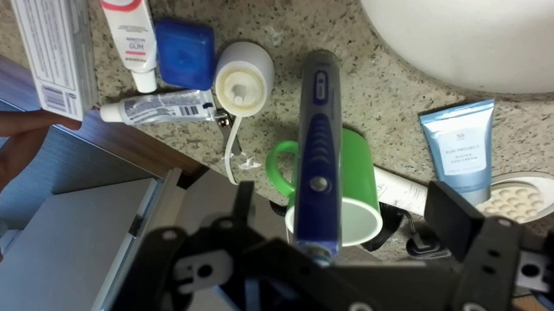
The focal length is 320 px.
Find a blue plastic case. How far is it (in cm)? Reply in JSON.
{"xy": [184, 56], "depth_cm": 23.6}
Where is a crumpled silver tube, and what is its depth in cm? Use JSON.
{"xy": [162, 107], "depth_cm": 28.4}
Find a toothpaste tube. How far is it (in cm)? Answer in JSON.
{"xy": [133, 39], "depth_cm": 23.6}
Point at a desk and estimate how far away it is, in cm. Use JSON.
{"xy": [381, 86], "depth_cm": 25.8}
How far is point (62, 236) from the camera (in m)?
2.023
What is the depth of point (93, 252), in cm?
179.5
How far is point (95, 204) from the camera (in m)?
2.089
